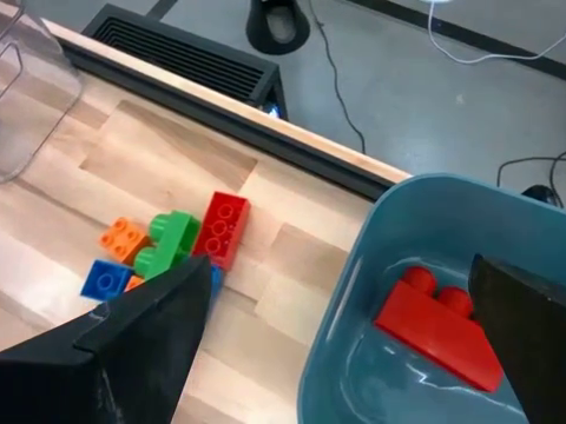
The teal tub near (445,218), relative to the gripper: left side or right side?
Right
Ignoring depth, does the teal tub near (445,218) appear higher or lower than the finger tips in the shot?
Higher
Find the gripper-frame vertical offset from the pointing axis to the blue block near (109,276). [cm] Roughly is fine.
Down 11cm
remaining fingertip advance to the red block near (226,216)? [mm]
About 224mm
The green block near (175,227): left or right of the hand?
Left
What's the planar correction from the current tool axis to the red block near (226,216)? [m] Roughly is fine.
Left 0.09m and down 0.07m
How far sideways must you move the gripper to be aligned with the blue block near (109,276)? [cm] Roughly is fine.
Left 18cm
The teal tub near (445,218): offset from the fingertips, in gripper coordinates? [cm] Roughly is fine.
Right 8cm, down 5cm and forward 16cm
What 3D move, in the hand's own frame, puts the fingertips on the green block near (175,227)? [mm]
Left 129mm, down 74mm and forward 203mm
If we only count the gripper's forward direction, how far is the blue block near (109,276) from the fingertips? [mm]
About 187mm
